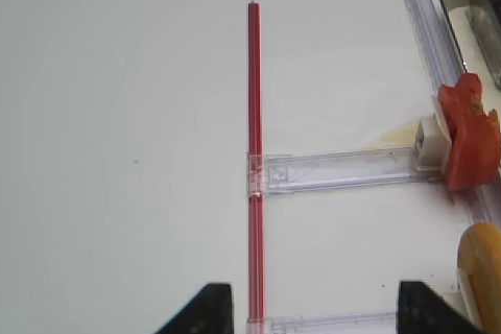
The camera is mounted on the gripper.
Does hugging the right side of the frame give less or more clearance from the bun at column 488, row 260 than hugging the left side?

Less

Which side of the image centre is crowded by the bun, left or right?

Right

